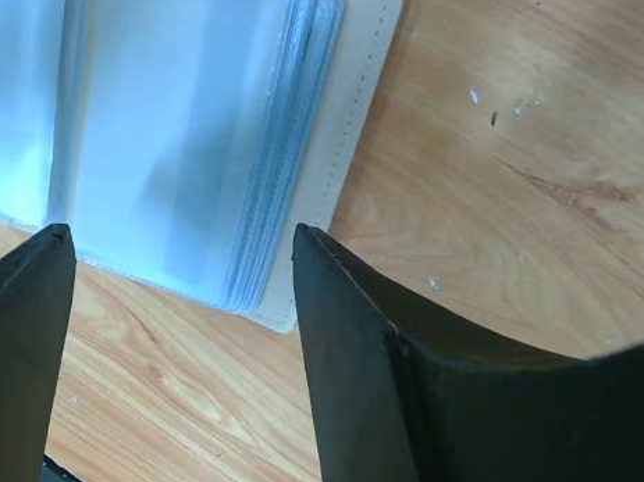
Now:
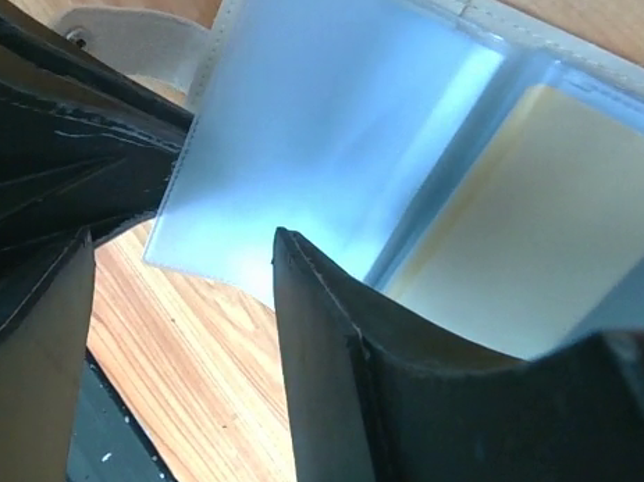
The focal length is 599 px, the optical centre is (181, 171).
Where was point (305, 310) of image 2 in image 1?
on the gripper
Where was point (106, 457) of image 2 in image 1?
out of view
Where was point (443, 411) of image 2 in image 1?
on the gripper
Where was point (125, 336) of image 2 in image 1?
out of view
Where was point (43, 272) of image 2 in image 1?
on the gripper
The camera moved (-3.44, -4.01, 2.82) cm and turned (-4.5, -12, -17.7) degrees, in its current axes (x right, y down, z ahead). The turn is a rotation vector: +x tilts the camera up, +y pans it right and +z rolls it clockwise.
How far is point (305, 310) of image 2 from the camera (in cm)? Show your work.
Match in image 1: it moves with the camera, so can't triangulate
Estimated depth ≈ 10.7 cm
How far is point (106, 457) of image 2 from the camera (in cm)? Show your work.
Match in image 1: out of view, so can't triangulate
Estimated depth ≈ 26.1 cm
